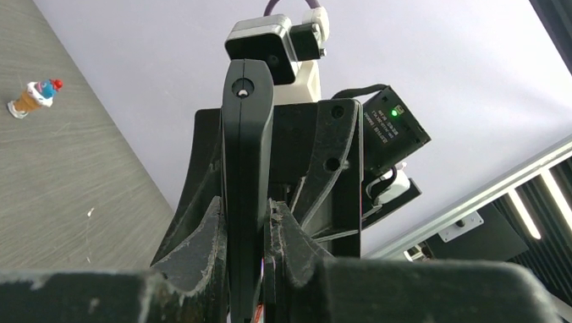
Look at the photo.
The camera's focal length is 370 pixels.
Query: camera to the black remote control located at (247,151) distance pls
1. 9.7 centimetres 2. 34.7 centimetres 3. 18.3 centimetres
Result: 1
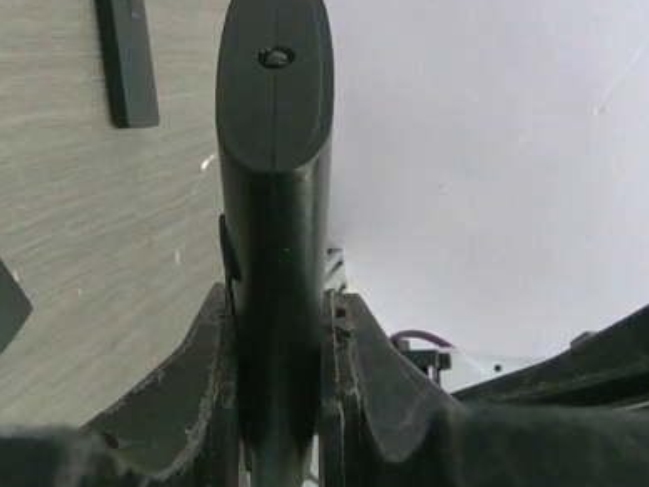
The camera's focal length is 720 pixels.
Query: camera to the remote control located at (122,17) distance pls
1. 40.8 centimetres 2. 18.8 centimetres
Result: 1
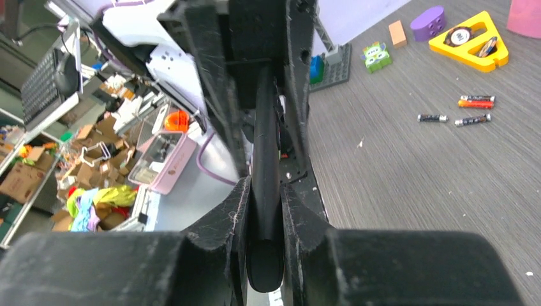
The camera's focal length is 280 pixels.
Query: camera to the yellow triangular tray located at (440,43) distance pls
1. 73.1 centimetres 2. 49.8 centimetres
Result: 2
